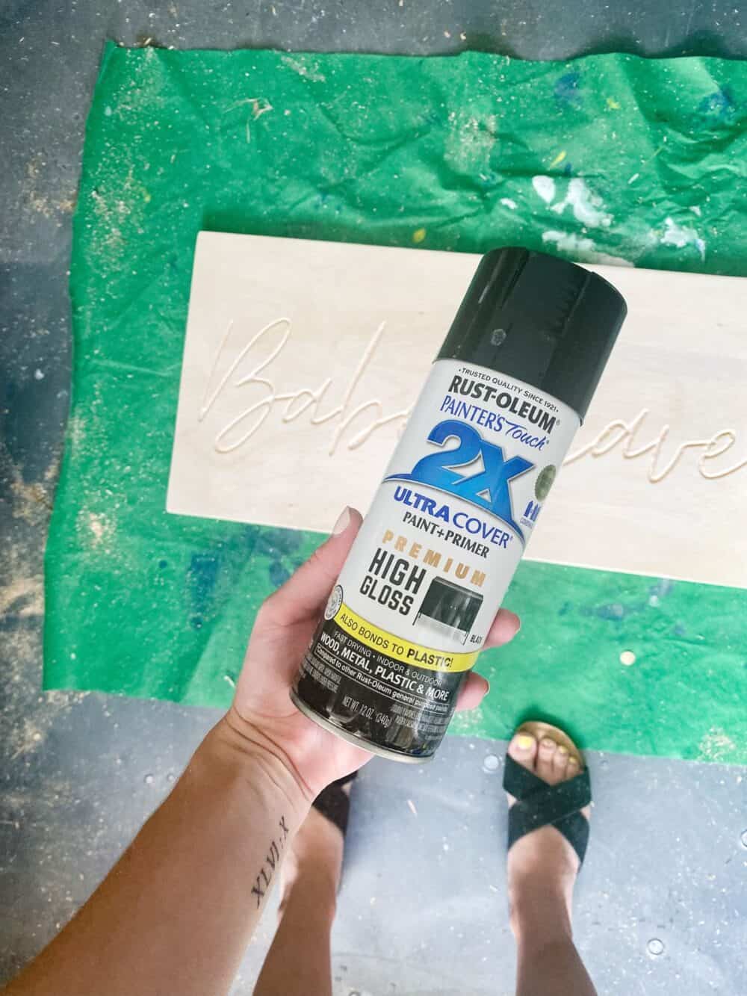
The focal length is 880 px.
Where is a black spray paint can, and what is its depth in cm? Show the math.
Position in the image: (459, 503)
Edges: (355, 742), (566, 264)
Size in the image = sqrt((566 - 355)**2 + (742 - 264)**2) = 522 px
Actual size ~ 20.1 cm
Distance from the camera = focal length * actual size / size in the image = 880 * 20.1 / 522 = 33.9 cm
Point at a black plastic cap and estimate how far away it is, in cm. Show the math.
Position in the image: (538, 323)
Edges: (465, 298), (612, 347)
Size in the image = sqrt((612 - 465)**2 + (347 - 298)**2) = 155 px
Actual size ~ 6.0 cm
Distance from the camera = focal length * actual size / size in the image = 880 * 6.0 / 155 = 34.1 cm
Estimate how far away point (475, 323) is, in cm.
34.1
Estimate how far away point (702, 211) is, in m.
0.499
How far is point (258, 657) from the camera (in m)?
0.407
